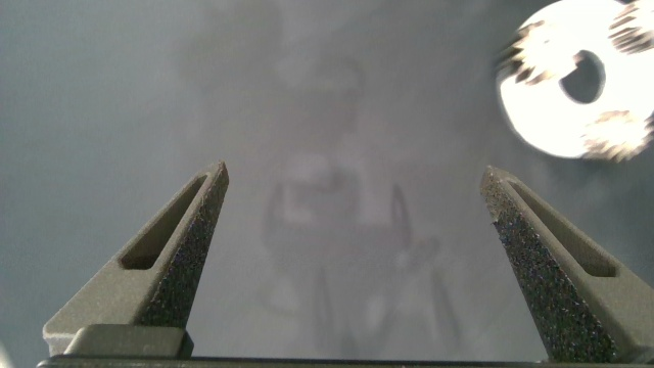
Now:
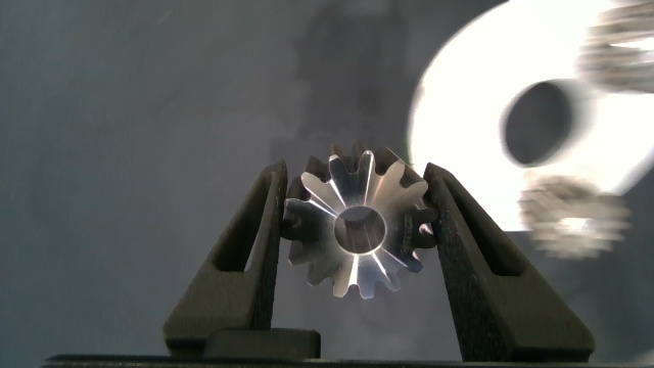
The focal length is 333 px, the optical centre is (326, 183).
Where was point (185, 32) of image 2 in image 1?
out of view
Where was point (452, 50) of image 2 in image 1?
[526, 21]
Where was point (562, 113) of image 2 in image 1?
[594, 72]
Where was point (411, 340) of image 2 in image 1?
[488, 258]
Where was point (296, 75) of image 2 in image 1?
[428, 26]
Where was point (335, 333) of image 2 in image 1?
[425, 243]
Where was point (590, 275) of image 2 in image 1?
[627, 206]
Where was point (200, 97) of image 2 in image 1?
[363, 32]
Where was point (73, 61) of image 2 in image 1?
out of view
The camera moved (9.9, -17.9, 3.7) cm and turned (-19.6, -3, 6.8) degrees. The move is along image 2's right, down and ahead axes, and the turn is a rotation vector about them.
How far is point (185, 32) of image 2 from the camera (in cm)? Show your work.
Match in image 1: out of view, so can't triangulate
Depth ≈ 18.1 cm
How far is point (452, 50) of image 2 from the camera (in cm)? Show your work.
Match in image 1: (526, 21)
Lens distortion: small
Without the rotation = (526, 21) rotated by (19.6, 3, -6.8) degrees = (582, -204)
Shift in y = -204 - 50 = -254 px
Pixels from centre = -204 - 183 = -387 px
Depth = (focal length × move down - pixels from centre × move ahead) / shift = (333 × (-17.9) - (-387) × 3.7) / (-254) = (-5960.7 - (-1431.9)) / (-254) = -4528.8 / (-254) = 17.8 cm
